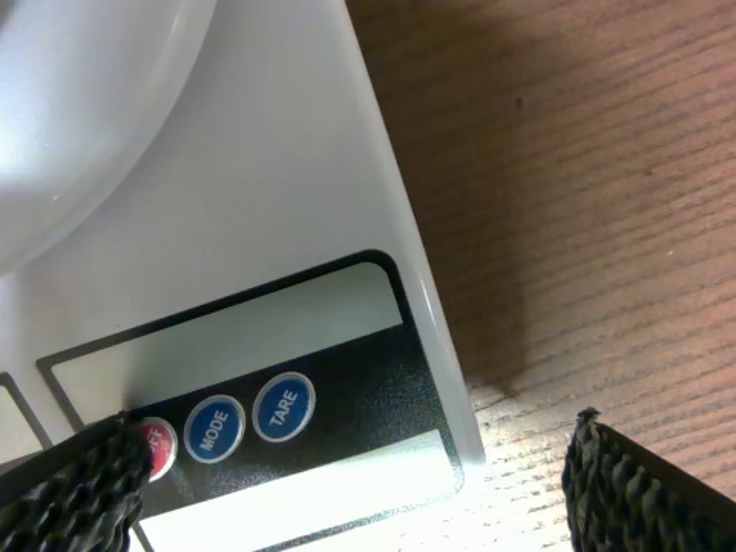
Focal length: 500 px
sideways and up-down gripper shift to the white kitchen scale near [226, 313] ... Left by 2 cm / up by 3 cm.
viewer distance to the white kitchen scale ... 9 cm.
finger alignment to the red button ... Left by 4 cm / up by 0 cm.
